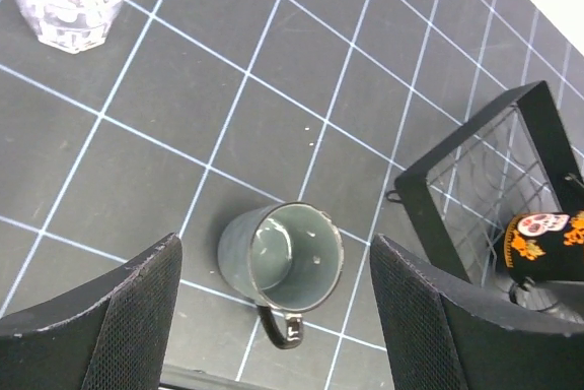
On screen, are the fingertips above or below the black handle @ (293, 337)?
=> Above
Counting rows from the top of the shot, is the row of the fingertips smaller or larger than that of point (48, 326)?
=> Smaller
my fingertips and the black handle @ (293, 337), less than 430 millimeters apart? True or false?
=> True
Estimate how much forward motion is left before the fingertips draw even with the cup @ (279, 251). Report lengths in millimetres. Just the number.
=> 142
